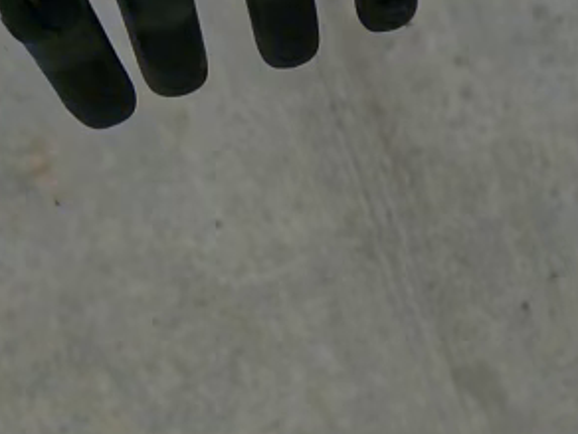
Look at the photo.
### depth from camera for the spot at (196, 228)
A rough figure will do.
About 66 centimetres

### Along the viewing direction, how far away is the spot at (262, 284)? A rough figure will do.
About 66 centimetres

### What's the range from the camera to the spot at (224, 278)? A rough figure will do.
About 66 centimetres

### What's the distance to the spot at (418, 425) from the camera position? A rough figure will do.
About 68 centimetres

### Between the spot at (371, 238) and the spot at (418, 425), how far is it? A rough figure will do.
About 17 centimetres

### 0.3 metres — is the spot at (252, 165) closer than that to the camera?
No

